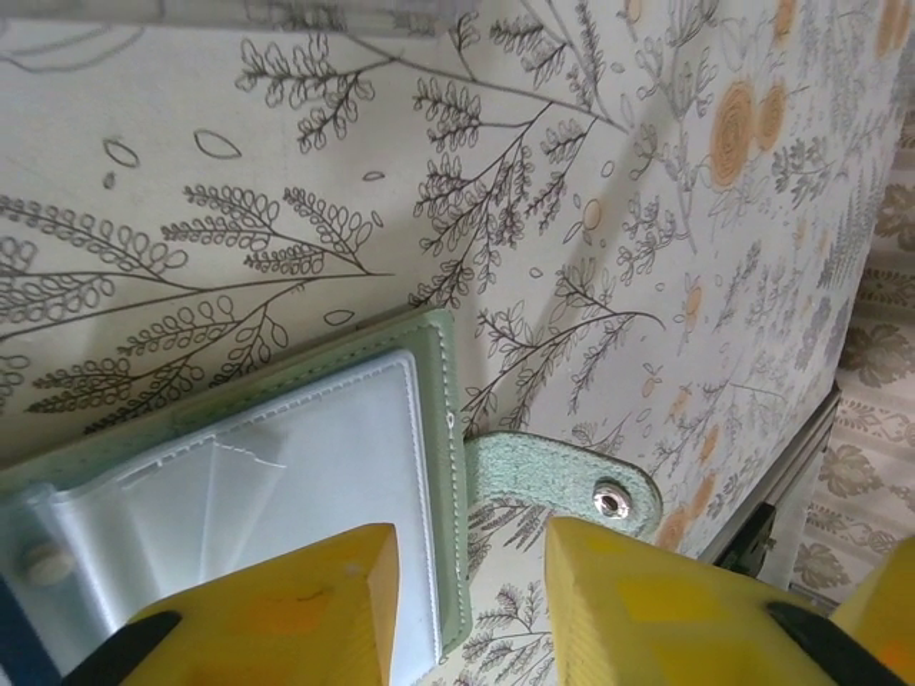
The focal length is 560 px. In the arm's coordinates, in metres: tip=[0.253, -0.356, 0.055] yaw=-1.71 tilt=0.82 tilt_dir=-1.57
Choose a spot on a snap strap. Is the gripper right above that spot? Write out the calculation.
Snap strap: pixel (572, 483)
Spot straight below the gripper: (364, 479)
Offset right in the picture ≈ 0.050 m
Offset up in the picture ≈ -0.018 m
Picture right, in the arm's axes = (cos(yaw), sin(yaw)) = (cos(-1.71), sin(-1.71)) = (-0.139, -0.990)
Picture up, in the arm's axes = (-sin(yaw), cos(yaw)) = (0.990, -0.139)
Move = offset right × picture right + offset up × picture up = 0.050 × (-0.139, -0.990) + (-0.018) × (0.990, -0.139) = (-0.025, -0.047) m
New position = tip + move = (0.253, -0.356) + (-0.025, -0.047) = (0.228, -0.403) m
Length of the move = √((-0.025)² + (-0.047)²) = 0.053 m
Lined up (within 0.02 m)? 0.053 ≥ 0.02, so no
